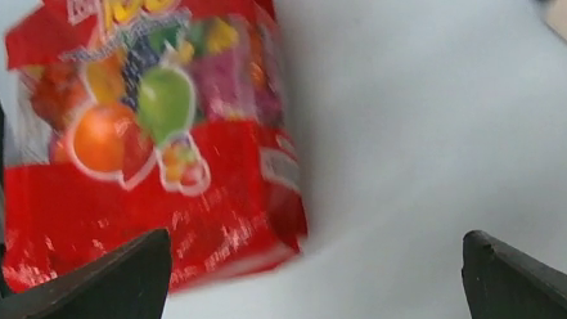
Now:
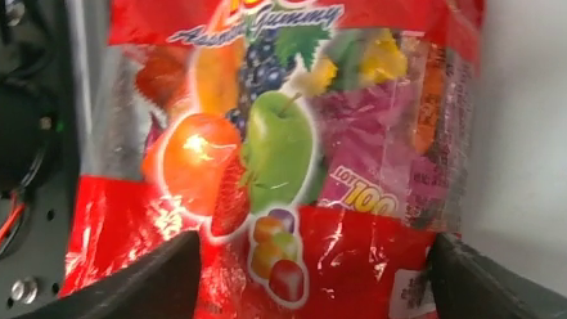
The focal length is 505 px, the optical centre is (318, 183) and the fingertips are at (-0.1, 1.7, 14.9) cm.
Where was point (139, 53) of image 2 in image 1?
[34, 75]
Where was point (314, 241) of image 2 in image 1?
[206, 143]
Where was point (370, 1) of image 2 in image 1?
[206, 4]
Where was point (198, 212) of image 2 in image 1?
[113, 167]
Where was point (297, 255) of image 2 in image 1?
[197, 156]
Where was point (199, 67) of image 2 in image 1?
[89, 75]
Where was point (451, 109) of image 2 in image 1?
[270, 57]
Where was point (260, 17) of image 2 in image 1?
[132, 27]
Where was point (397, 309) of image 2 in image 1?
[268, 170]
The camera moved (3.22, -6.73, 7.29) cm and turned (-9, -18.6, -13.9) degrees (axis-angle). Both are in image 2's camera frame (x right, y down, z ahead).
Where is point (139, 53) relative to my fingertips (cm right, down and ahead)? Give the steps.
Match in image 1: (34, 75)
Lens distortion: small
With the camera's turn undone = (34, 75) rotated by (9, 18.6, 13.9) degrees = (252, -38)
Shift in x = 252 - 139 = 113 px
Pixels from centre = 252 - 318 = -66 px
Depth = (focal length × move right - pixels from centre × move ahead) / shift = (505 × 3.22 - (-66) × 7.29) / 113 = (1626.1 - (-481.14)) / 113 = 2107.24 / 113 = 18.6 cm
Right of the camera = (x - centre x) × depth / focal length = (139 - 318) × 18.6 / 505 = -6.6 cm
Down from the camera = (y - centre y) × depth / focal length = (53 - 183) × 18.6 / 505 = -4.8 cm
From the fingertips = (right, down, depth) - fingertips = (-6.6, -4.8, 18.6) - (-0.1, 1.7, 14.9) = (-6.5, -6.5, 3.7) cm
Between the fingers? no
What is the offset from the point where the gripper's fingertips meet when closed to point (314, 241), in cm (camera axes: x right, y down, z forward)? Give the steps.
Match in image 1: (206, 143)
Lens distortion: small
With the camera's turn undone = (206, 143) rotated by (9, 18.6, 13.9) degrees = (393, 57)
Shift in y = 57 - 241 = -184 px
Pixels from centre = 57 - 183 = -126 px
Depth = (focal length × move down - pixels from centre × move ahead) / shift = (505 × (-6.73) - (-126) × 7.29) / (-184) = (-3398.65 - (-918.54)) / (-184) = -2480.11 / (-184) = 13.5 cm
Right of the camera = (x - centre x) × depth / focal length = (314 - 318) × 13.5 / 505 = -0.1 cm
Down from the camera = (y - centre y) × depth / focal length = (241 - 183) × 13.5 / 505 = 1.6 cm
From the fingertips = (right, down, depth) - fingertips = (-0.1, 1.6, 13.5) - (-0.1, 1.7, 14.9) = (0.0, -0.1, -1.4) cm
Between the fingers? maybe
